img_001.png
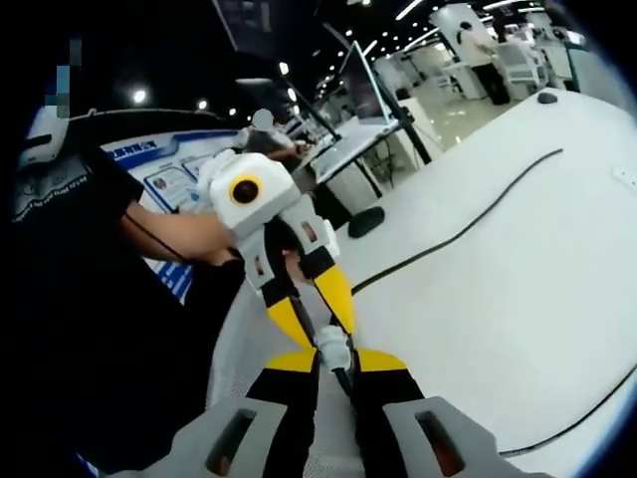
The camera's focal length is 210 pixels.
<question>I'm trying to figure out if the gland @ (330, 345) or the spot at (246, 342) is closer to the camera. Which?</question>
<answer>The gland @ (330, 345)</answer>
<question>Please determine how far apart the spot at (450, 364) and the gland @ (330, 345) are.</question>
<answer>Approx. 16.6 cm</answer>
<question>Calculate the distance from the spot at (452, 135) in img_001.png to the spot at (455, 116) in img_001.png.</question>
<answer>Approx. 89.7 cm</answer>
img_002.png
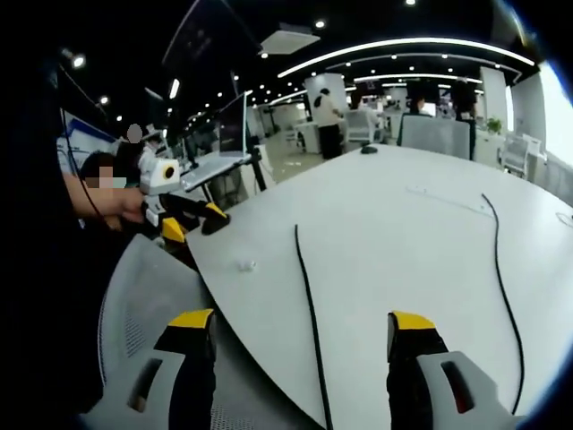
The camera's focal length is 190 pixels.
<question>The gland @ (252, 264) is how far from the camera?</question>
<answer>Approx. 37.3 cm</answer>
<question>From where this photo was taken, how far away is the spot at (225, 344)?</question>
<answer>Approx. 23.5 cm</answer>
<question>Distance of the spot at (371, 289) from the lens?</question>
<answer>Approx. 26.6 cm</answer>
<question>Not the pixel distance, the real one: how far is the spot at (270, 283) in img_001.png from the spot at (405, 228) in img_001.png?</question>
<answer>Approx. 31.4 cm</answer>
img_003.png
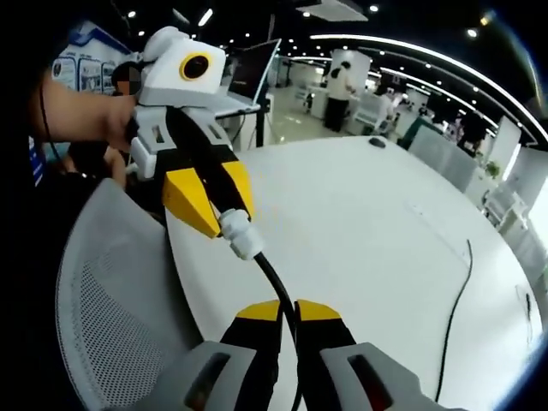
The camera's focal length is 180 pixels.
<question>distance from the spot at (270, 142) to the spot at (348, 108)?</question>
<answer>Approx. 187.5 cm</answer>
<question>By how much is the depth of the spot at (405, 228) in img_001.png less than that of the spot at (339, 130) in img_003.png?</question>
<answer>292.8 cm</answer>
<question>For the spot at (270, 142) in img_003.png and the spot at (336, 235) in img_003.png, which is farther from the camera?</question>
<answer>The spot at (270, 142) in img_003.png</answer>
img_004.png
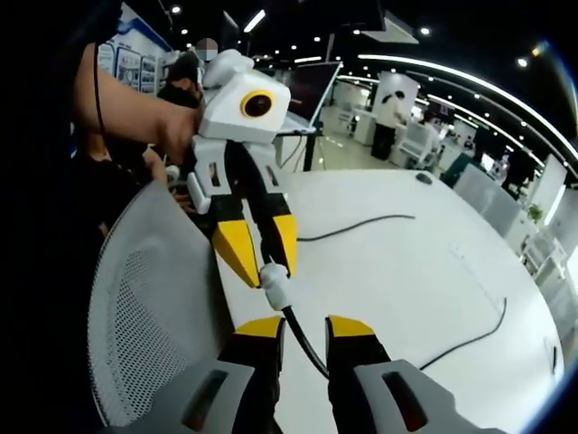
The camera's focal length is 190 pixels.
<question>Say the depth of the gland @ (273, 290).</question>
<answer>Approx. 12.1 cm</answer>
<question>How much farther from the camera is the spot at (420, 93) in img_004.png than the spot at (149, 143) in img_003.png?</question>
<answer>374.8 cm</answer>
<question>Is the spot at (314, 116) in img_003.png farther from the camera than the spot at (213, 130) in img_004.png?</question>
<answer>Yes</answer>
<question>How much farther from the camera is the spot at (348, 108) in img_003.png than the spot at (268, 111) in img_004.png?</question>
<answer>283.8 cm</answer>
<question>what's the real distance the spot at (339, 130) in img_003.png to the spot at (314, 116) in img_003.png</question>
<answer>Approx. 90.4 cm</answer>
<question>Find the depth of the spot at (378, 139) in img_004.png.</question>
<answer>Approx. 315.2 cm</answer>
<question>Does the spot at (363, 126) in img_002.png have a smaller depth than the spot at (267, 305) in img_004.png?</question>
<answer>No</answer>
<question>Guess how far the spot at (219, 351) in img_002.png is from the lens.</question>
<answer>Approx. 22.0 cm</answer>
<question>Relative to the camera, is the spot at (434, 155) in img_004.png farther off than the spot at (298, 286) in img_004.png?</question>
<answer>Yes</answer>
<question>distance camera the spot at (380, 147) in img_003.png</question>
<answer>Approx. 79.3 cm</answer>
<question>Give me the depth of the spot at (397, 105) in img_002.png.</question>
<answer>Approx. 415.8 cm</answer>
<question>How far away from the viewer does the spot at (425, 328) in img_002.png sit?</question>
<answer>Approx. 6.7 cm</answer>
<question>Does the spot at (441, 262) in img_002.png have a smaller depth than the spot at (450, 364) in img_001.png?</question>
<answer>No</answer>
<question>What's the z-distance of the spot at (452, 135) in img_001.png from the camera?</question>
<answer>Approx. 213.2 cm</answer>
